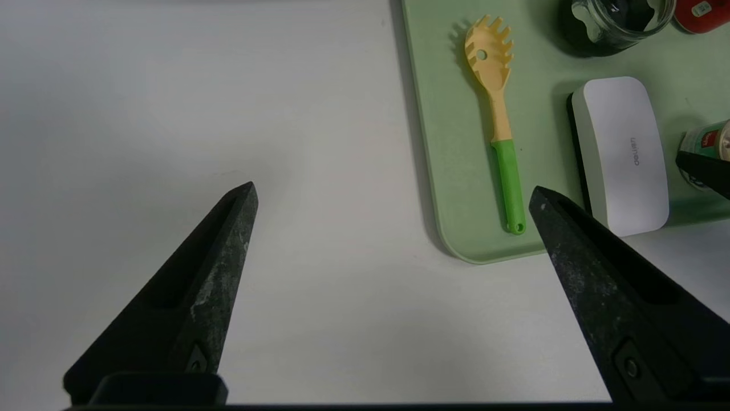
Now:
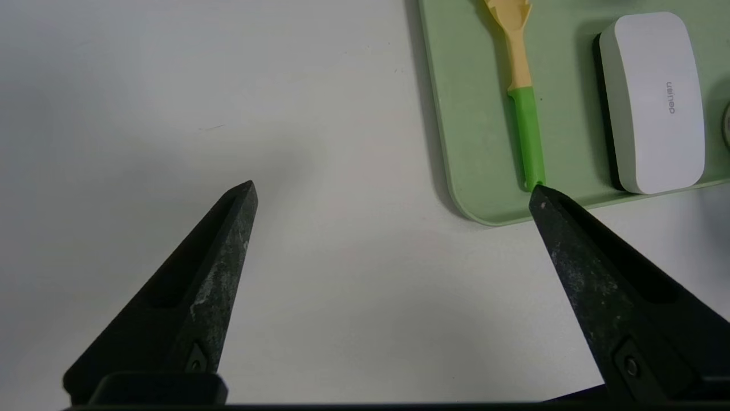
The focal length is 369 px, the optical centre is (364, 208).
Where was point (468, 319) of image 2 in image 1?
[455, 351]
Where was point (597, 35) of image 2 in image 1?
[570, 94]
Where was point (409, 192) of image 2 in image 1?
[401, 231]
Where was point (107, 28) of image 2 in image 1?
[140, 84]
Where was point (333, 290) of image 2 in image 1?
[330, 320]
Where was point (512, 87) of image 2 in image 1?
[494, 139]
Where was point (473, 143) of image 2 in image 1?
[459, 188]
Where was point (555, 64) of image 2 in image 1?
[534, 119]
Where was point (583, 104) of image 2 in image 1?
[560, 154]
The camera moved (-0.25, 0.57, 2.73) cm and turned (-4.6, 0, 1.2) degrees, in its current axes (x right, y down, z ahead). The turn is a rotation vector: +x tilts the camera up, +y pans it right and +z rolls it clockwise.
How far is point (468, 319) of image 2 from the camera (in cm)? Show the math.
In image 1: (455, 351)
Lens distortion: small
Without the rotation = (455, 351) rotated by (4.6, 0, -1.2) degrees = (455, 316)
Parallax in x = 455 − 468 = -13 px
Pixels from centre = 455 − 364 = 91 px
Depth = (focal length × move right − pixels from centre × move ahead) ÷ parallax = (369 × (-0.25) − 91 × 2.73) ÷ (-13) = (-92.25 − 248.43) ÷ (-13) = -340.68 ÷ (-13) = 26.2 cm
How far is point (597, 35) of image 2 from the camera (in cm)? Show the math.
In image 1: (570, 94)
Lens distortion: small
Without the rotation = (570, 94) rotated by (4.6, 0, -1.2) degrees = (573, 56)
Parallax in x = 573 − 597 = -24 px
Pixels from centre = 573 − 364 = 209 px
Depth = (focal length × move right − pixels from centre × move ahead) ÷ parallax = (369 × (-0.25) − 209 × 2.73) ÷ (-24) = (-92.25 − 570.57) ÷ (-24) = -662.82 ÷ (-24) = 27.6 cm
